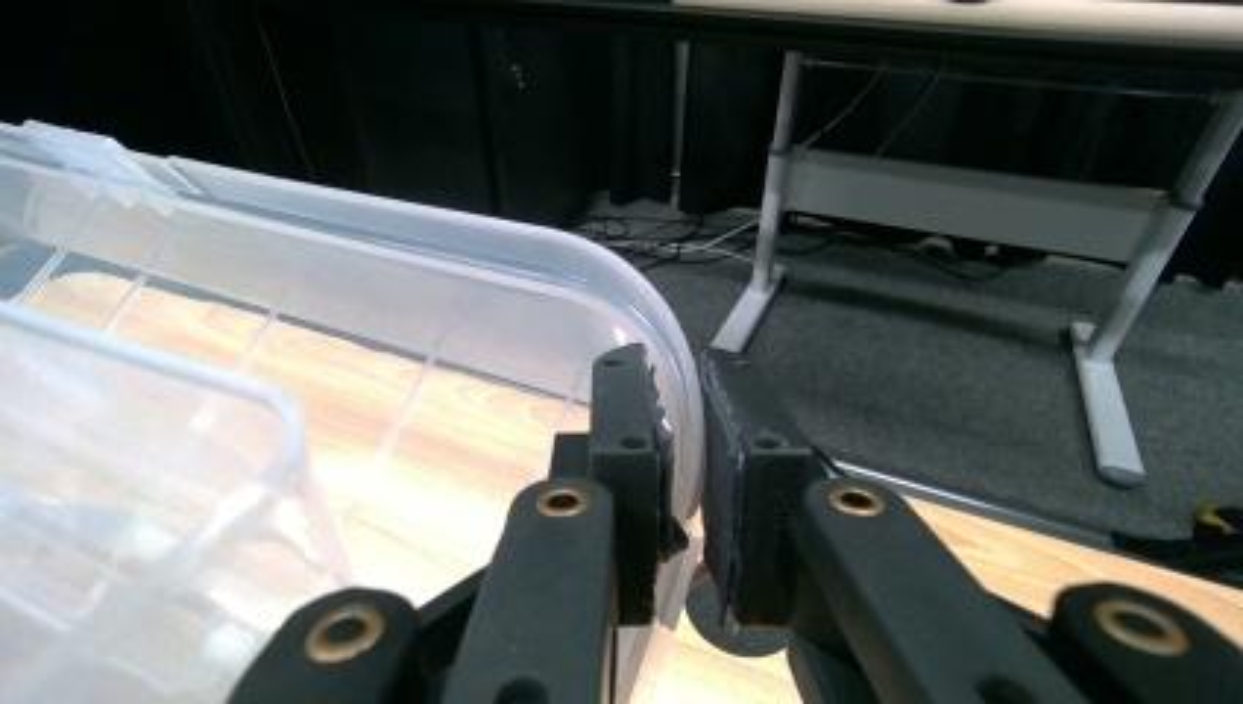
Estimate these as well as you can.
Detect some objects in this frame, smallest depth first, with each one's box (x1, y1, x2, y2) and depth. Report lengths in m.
- white metal desk: [712, 0, 1243, 487], 1.237 m
- black cable: [789, 214, 1008, 282], 1.903 m

